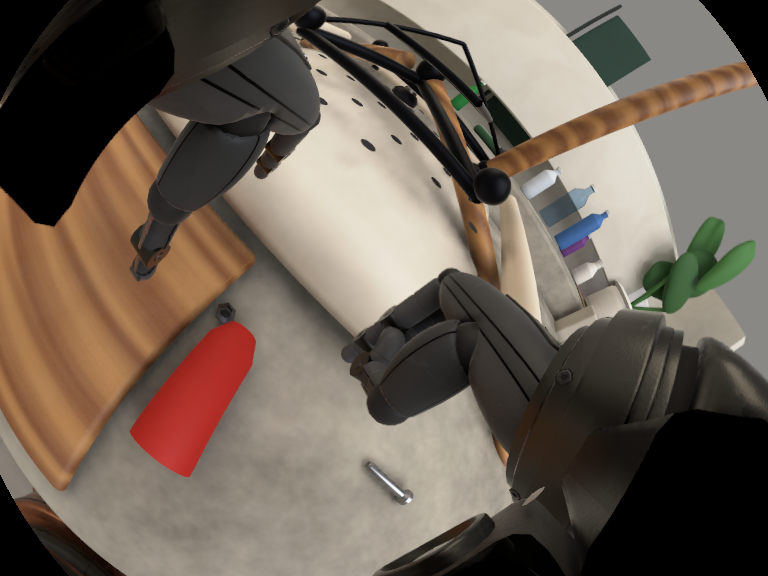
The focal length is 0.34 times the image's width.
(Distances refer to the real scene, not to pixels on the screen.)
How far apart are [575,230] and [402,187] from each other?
123.3 centimetres

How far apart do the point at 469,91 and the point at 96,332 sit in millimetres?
478

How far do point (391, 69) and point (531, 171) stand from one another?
1.543m

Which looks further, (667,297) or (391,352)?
(667,297)

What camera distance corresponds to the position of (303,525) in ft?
0.536

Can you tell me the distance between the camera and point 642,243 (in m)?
1.026

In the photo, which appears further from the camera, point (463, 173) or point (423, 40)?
point (423, 40)

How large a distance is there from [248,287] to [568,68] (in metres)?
1.652

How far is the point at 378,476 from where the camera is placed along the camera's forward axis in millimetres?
230

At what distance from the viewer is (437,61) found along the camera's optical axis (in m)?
0.249

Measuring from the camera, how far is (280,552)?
0.133 meters

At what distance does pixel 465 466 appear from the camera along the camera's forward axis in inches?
13.01

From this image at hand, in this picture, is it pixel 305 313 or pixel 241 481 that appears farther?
pixel 305 313

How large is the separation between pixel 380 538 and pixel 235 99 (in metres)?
0.365

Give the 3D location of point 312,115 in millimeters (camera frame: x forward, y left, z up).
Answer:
(76, 26, 62)

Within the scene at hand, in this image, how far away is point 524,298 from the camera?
0.254 meters

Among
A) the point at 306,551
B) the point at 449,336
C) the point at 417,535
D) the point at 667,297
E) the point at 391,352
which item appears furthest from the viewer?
the point at 667,297

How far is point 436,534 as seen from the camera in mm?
236

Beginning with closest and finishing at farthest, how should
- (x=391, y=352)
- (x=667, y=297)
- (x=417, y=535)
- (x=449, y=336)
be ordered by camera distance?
(x=449, y=336)
(x=391, y=352)
(x=417, y=535)
(x=667, y=297)

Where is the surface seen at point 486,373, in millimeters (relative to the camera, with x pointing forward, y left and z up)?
(64, -28, -23)

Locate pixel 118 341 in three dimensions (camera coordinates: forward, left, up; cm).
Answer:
(12.3, 21.2, -4.3)

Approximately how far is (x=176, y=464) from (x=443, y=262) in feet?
1.083

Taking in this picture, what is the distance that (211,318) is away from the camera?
0.676 ft
